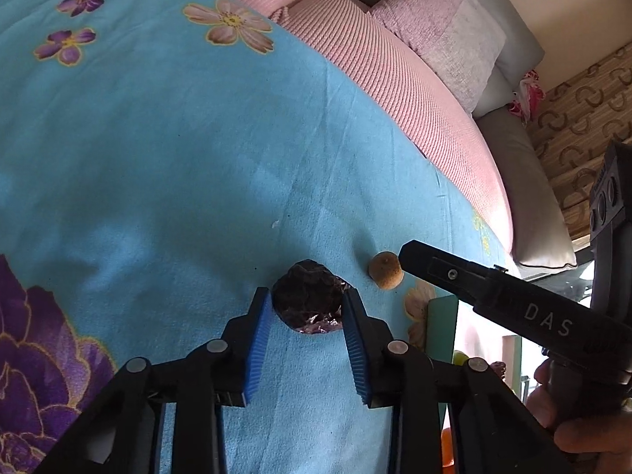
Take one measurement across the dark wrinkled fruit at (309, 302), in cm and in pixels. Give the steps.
Physical size ≈ 3.3 cm
Endpoints: (291, 329), (331, 273)
Apparent size = √((331 − 291)² + (329 − 273)²) = 69 px
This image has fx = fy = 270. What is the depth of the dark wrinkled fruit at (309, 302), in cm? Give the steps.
Distance from the camera = focal length × physical size / apparent size = 270 × 3.3 / 69 = 12.9 cm
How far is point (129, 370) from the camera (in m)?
0.060
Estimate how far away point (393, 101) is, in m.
0.340
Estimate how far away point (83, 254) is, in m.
0.084
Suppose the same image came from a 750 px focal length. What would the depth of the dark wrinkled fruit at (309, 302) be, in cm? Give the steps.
Distance from the camera = focal length × physical size / apparent size = 750 × 3.3 / 69 = 35.9 cm
